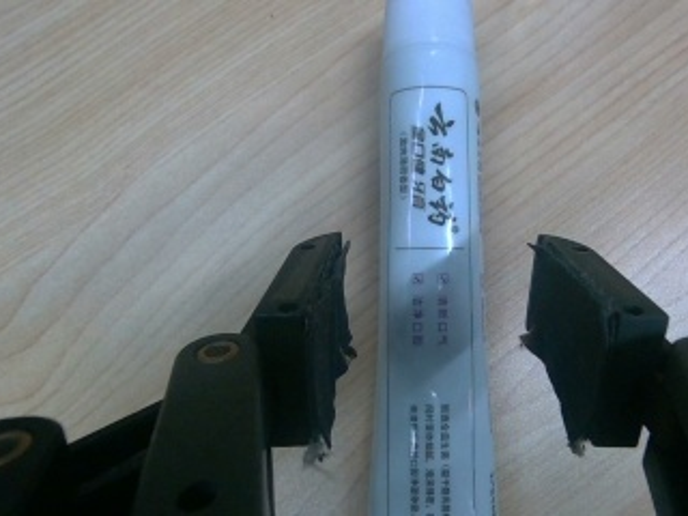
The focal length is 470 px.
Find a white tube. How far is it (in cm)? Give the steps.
Pixel: (431, 439)
Edges: (381, 258), (480, 258)
Apparent span = 480 − 381 = 99 px
Actual span ≈ 2.7 cm
Distance from the camera = focal length × actual span / apparent span = 470 × 2.7 / 99 = 12.8 cm
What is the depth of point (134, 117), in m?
0.16
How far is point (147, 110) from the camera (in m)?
0.16
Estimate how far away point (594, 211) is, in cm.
15.4
